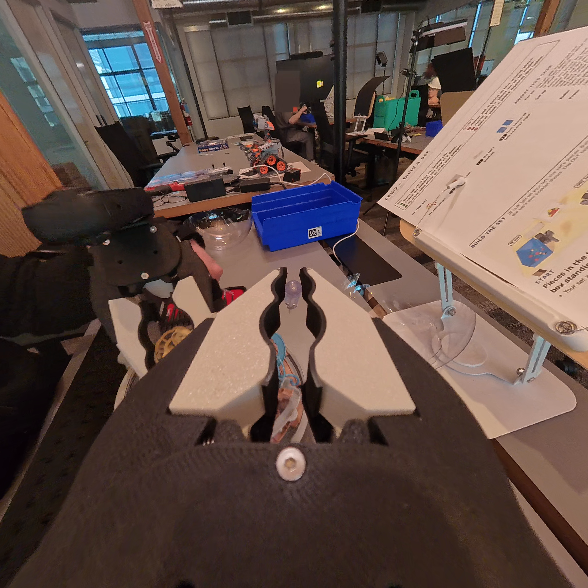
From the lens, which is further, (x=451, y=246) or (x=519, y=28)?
(x=519, y=28)

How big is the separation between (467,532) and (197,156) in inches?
80.16

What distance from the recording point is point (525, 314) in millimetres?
227

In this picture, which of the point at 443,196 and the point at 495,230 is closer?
the point at 495,230

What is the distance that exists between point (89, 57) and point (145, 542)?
706.8 centimetres

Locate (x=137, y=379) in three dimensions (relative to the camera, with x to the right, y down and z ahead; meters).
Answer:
(-0.237, 0.129, 0.372)

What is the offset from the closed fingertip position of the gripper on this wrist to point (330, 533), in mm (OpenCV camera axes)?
(6, 55, -112)

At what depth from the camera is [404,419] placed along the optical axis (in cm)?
6.2

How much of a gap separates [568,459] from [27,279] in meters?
0.733

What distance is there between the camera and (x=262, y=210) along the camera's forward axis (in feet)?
2.691

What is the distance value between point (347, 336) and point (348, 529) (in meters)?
0.052

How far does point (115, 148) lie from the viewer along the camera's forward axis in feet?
6.671

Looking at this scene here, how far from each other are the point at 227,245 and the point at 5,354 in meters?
0.479

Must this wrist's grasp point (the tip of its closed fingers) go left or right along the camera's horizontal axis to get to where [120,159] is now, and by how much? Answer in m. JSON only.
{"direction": "left", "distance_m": 1.389}

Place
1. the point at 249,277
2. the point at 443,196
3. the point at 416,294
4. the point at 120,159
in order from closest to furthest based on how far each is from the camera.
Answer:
the point at 443,196 < the point at 416,294 < the point at 249,277 < the point at 120,159

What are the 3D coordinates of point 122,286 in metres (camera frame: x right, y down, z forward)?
(-0.158, -0.007, 0.227)

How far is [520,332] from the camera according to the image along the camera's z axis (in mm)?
1321

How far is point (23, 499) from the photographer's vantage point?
276 mm

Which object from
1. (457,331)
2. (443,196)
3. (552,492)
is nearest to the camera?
(552,492)

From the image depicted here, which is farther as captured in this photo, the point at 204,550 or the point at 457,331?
the point at 457,331

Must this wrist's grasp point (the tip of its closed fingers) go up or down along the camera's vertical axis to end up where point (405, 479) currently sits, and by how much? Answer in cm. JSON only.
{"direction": "down", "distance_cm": 5.1}

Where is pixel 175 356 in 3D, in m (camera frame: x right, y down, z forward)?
(-0.037, 0.020, 0.078)

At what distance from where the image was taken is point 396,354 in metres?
0.079

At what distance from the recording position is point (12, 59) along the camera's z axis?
282.5 cm

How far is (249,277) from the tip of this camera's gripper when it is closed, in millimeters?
484

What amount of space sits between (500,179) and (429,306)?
0.237 metres

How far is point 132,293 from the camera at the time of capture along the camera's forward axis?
22.8 centimetres
